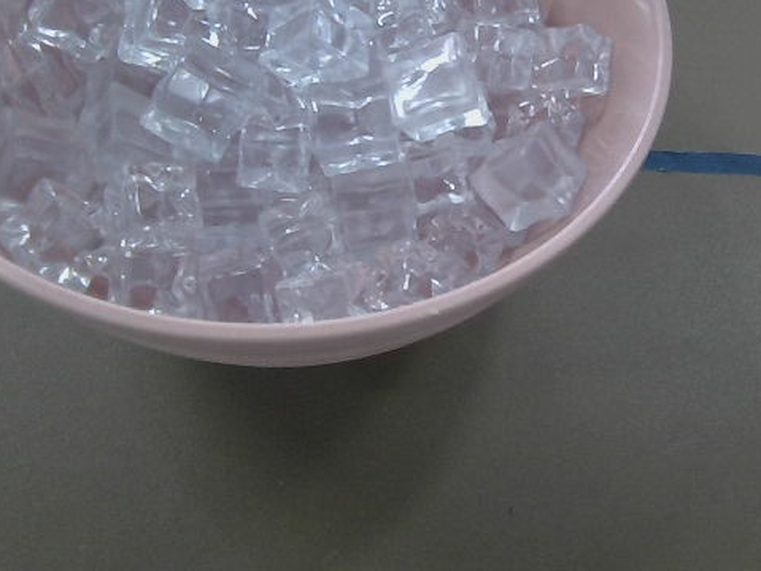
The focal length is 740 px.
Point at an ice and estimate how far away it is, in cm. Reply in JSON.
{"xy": [531, 177], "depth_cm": 21.0}
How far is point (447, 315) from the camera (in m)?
0.154
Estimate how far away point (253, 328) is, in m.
0.141
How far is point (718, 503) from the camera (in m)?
0.238
